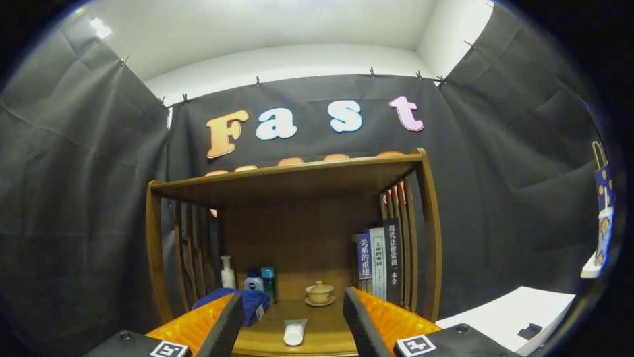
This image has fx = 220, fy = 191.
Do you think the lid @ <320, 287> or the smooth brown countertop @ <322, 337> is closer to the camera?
The smooth brown countertop
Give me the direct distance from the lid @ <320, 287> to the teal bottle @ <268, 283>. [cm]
Approx. 17.9 centimetres
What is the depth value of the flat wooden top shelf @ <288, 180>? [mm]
Approx. 489 millimetres
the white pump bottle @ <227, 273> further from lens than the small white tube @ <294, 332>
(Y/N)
Y
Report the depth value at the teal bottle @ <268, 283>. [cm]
Approx. 65.6 centimetres
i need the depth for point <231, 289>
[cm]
Approx. 63.6 centimetres
